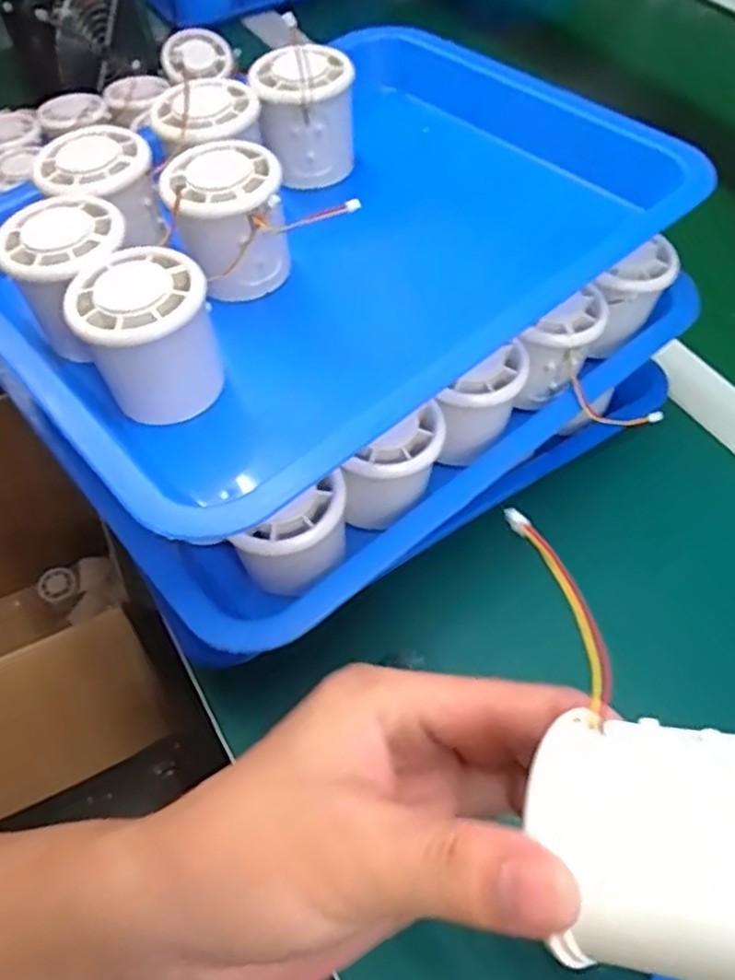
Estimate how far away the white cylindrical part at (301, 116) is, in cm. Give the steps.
Edges: (302, 44), (302, 190)
Physical span ≈ 8.3 cm
Span in pixels = 190 - 44 = 146 px
Focal length ≈ 730 px
Depth = focal length × physical span / span in pixels = 730 × 8.3 / 146 = 41.5 cm
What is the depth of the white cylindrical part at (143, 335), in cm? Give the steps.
Edges: (147, 246), (147, 425)
Physical span ≈ 7.9 cm
Span in pixels = 425 - 246 = 179 px
Depth = focal length × physical span / span in pixels = 730 × 7.9 / 179 = 32.2 cm
